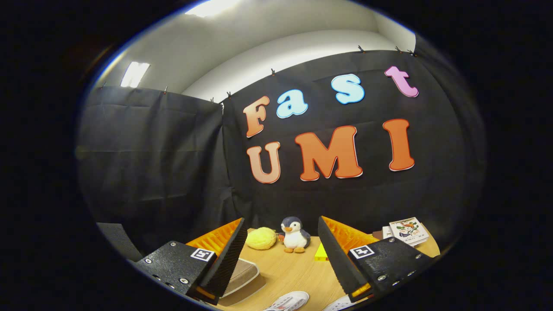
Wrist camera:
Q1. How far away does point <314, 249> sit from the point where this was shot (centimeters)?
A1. Around 56.4 centimeters

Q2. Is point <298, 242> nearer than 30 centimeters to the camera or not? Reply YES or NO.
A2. NO

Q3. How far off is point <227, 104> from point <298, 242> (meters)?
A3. Around 1.518 meters

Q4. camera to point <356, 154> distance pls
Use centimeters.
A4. Around 69.3 centimeters

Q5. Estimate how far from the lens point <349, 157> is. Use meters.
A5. Around 0.714 meters

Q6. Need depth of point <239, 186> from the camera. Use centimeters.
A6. Around 119.4 centimeters

